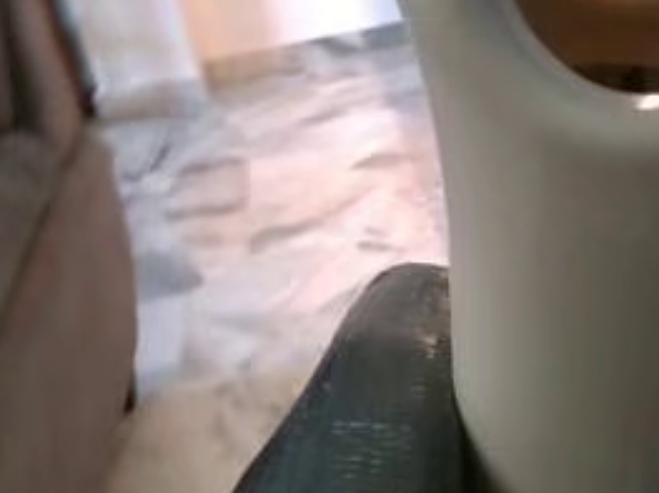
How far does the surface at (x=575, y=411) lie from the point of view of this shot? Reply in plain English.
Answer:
The range from the camera to the surface at (x=575, y=411) is 6 centimetres.
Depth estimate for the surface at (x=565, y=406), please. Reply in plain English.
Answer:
The camera is separated from the surface at (x=565, y=406) by 6 centimetres.
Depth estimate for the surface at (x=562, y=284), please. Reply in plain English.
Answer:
The surface at (x=562, y=284) lies at roughly 6 centimetres from the camera.
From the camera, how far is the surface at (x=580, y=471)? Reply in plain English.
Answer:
From where the picture was taken, the surface at (x=580, y=471) is about 6 centimetres away.
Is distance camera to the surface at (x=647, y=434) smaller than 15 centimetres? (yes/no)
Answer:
yes
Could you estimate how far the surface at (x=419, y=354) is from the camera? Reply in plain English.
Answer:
The picture puts the surface at (x=419, y=354) at a depth of 7 centimetres.
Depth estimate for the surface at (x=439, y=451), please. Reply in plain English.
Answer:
The depth of the surface at (x=439, y=451) is 6 centimetres.
